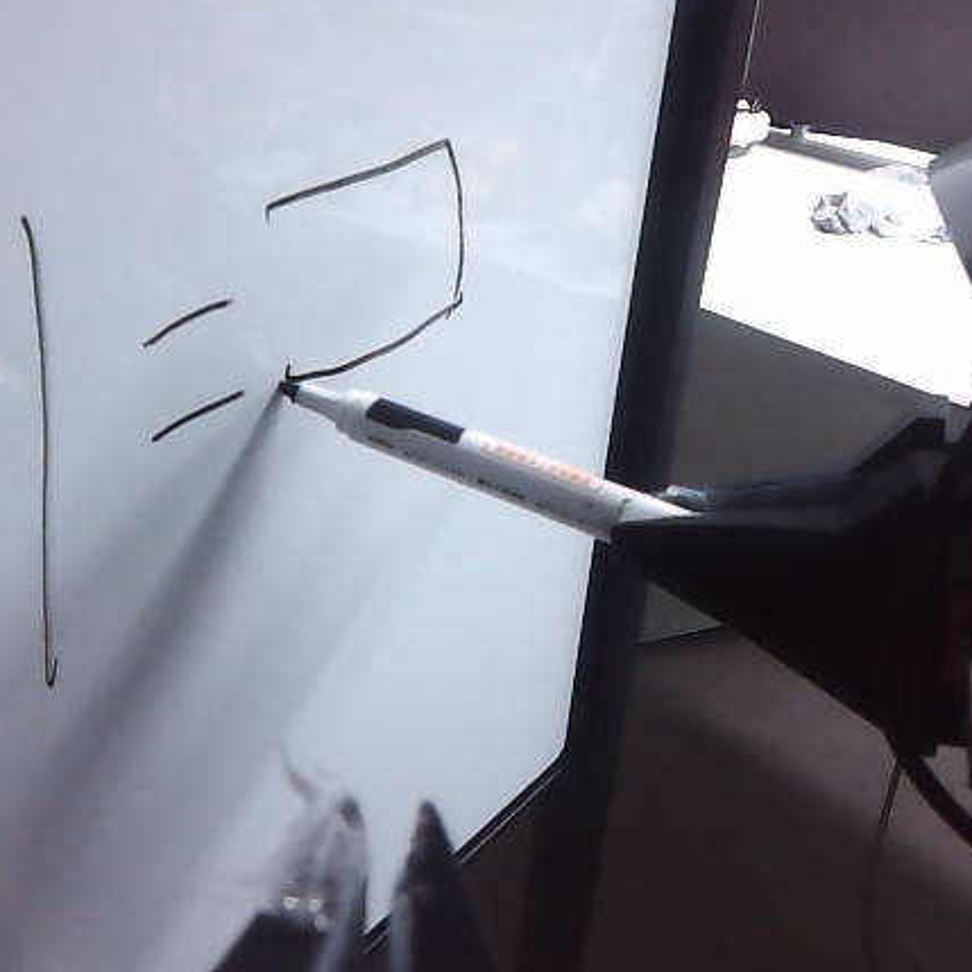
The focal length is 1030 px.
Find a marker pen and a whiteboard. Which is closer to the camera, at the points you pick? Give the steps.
Marker pen: at (556, 490), depth ≈ 27.1 cm
Whiteboard: at (116, 66), depth ≈ 22.9 cm
Comparison: 22.9 < 27.1
Closer: whiteboard
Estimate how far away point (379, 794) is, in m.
0.434
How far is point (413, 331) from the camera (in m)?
0.342
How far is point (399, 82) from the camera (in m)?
0.297
